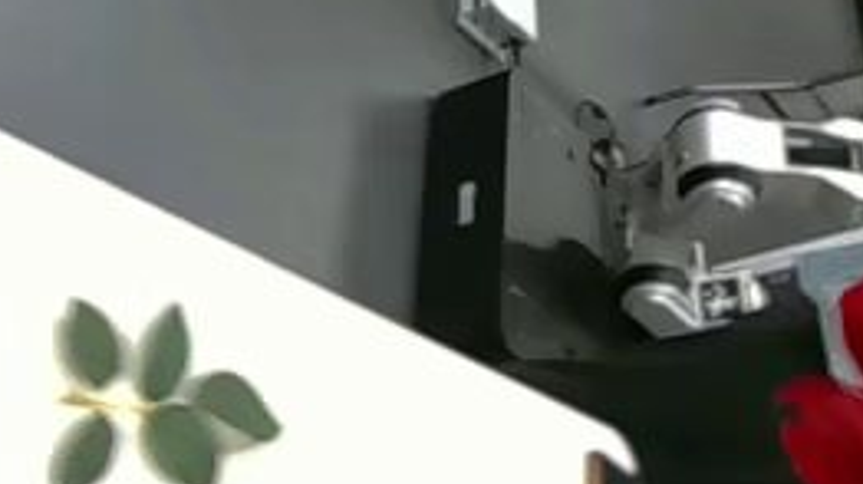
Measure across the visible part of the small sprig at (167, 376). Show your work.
Real size ~ 8.4 cm
Edge pixels: (163, 477), (171, 306)
Apparent size = sqrt((171 - 163)**2 + (477 - 306)**2) = 171 px
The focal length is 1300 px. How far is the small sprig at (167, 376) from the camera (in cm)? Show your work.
Distance = focal length * real size / apparent size = 1300 * 8.4 / 171 = 63.9 cm
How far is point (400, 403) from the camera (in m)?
0.81
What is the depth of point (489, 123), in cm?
238.2
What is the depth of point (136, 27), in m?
1.81
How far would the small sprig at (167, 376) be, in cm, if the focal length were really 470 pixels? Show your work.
Distance = focal length * real size / apparent size = 470 * 8.4 / 171 = 23.1 cm
